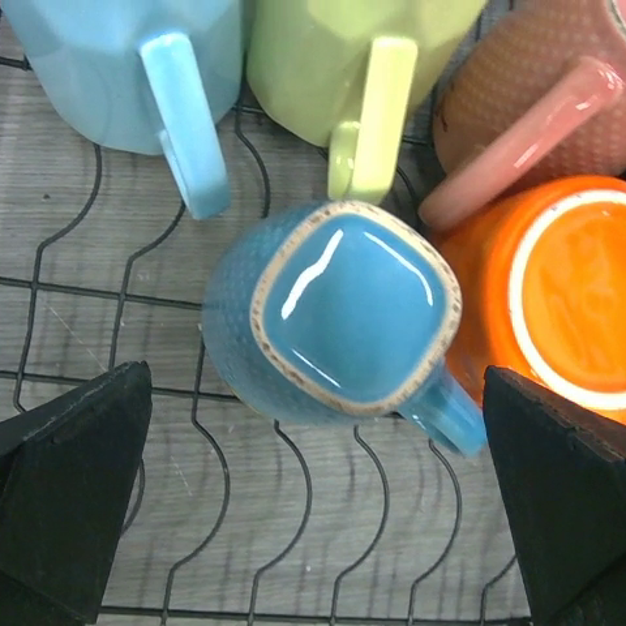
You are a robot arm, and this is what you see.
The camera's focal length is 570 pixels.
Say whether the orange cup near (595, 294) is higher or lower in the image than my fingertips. higher
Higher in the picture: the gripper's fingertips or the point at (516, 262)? the point at (516, 262)
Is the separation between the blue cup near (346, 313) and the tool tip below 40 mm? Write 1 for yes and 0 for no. 1
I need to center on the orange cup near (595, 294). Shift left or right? right
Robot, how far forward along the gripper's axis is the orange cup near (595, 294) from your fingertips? 38 mm
